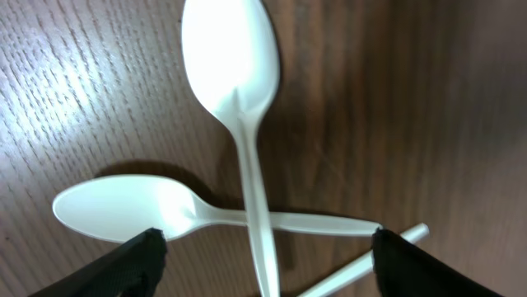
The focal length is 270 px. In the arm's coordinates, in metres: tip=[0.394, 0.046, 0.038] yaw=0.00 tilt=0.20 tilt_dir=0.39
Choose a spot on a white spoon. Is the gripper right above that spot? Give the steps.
White spoon: pixel (116, 205)
Going straight down, the gripper lands at: (247, 180)
Gap right in the image ≈ -0.061 m
Gap up in the image ≈ -0.002 m
Image right, in the arm's axes = (cos(yaw), sin(yaw)) = (cos(0.00), sin(0.00)) = (1.000, 0.000)
Image up, in the arm's axes = (-sin(yaw), cos(yaw)) = (0.000, 1.000)
Move = gap right × image right + gap up × image up = -0.061 × (1.000, 0.000) + (-0.002) × (0.000, 1.000) = (-0.061, -0.002) m
Target = tip + move = (0.394, 0.046) + (-0.061, -0.002) = (0.333, 0.044) m
Distance to move = √((-0.061)² + (-0.002)²) = 0.061 m
Lined up (within 0.02 m)? 0.061 ≥ 0.02, so no
